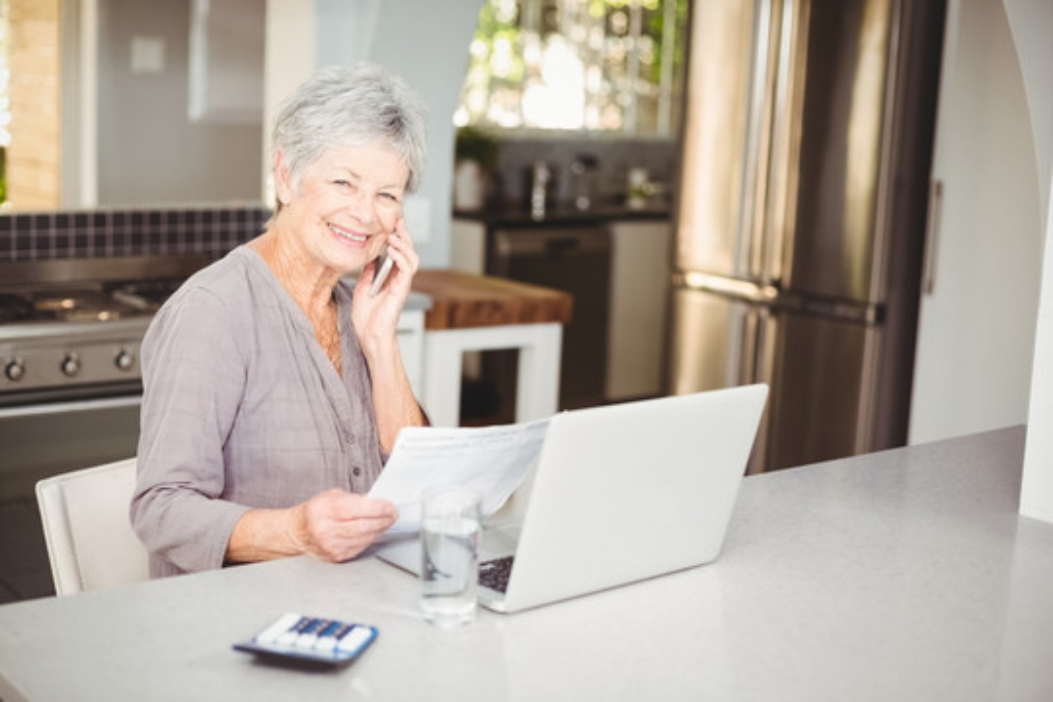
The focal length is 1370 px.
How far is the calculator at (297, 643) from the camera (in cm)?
141.9
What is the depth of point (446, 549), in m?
1.531
